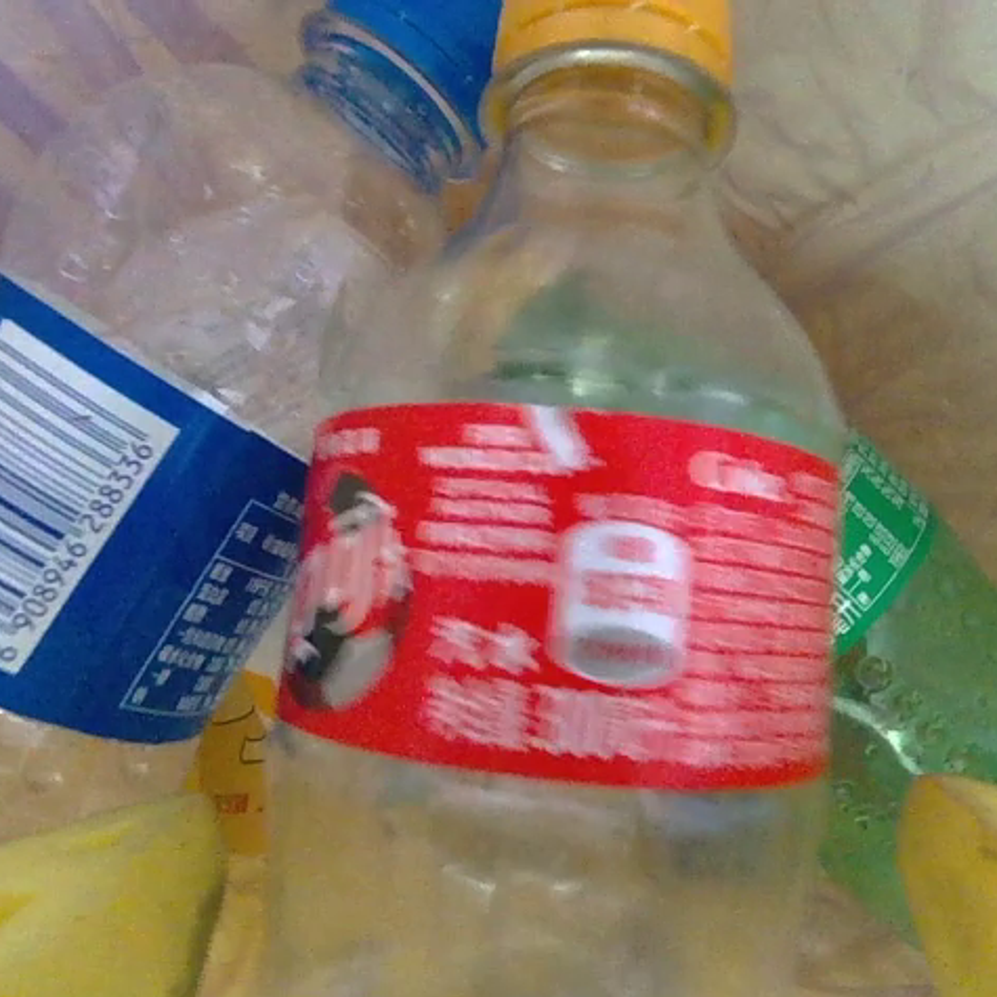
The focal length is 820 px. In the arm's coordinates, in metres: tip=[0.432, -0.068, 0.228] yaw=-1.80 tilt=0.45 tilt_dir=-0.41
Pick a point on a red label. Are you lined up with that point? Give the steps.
Red label: at (571, 588)
Spot straight below the gripper: (560, 825)
Offset right in the image ≈ -0.001 m
Offset up in the image ≈ 0.030 m
Image right, in the arm's axes = (cos(yaw), sin(yaw)) = (cos(-1.80), sin(-1.80)) = (-0.227, -0.974)
Image up, in the arm's axes = (-sin(yaw), cos(yaw)) = (0.974, -0.227)
Move = offset right × image right + offset up × image up = -0.001 × (-0.227, -0.974) + 0.030 × (0.974, -0.227) = (0.029, -0.006) m
Goal = tip + move = (0.432, -0.068) + (0.029, -0.006) = (0.461, -0.074) m
Length of the move = √(0.029² + (-0.006)²) = 0.030 m
Lined up (within 0.02 m)? 0.030 ≥ 0.02, so no
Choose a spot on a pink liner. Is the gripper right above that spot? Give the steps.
Pink liner: at (958, 210)
Spot straight below the gripper: (560, 825)
Offset right in the image ≈ 0.078 m
Offset up in the image ≈ 0.088 m
Image right, in the arm's axes = (cos(yaw), sin(yaw)) = (cos(-1.80), sin(-1.80)) = (-0.227, -0.974)
Image up, in the arm's axes = (-sin(yaw), cos(yaw)) = (0.974, -0.227)
Move = offset right × image right + offset up × image up = 0.078 × (-0.227, -0.974) + 0.088 × (0.974, -0.227) = (0.068, -0.096) m
Goal = tip + move = (0.432, -0.068) + (0.068, -0.096) = (0.500, -0.164) m
Length of the move = √(0.068² + (-0.096)²) = 0.118 m
Lined up (within 0.02 m)? 0.118 ≥ 0.02, so no
